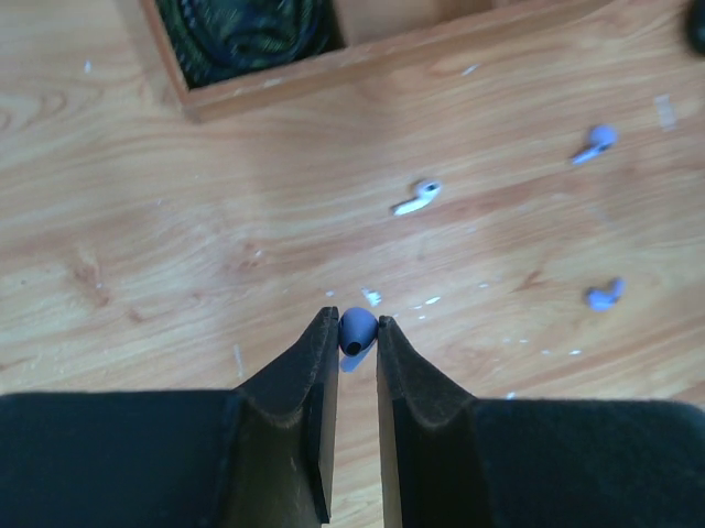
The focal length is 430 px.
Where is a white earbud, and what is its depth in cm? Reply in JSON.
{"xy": [426, 189], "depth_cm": 26.9}
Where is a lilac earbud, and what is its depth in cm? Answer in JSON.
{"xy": [603, 136], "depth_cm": 29.0}
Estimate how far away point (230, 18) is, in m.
0.179
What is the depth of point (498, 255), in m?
0.298
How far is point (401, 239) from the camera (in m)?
0.281
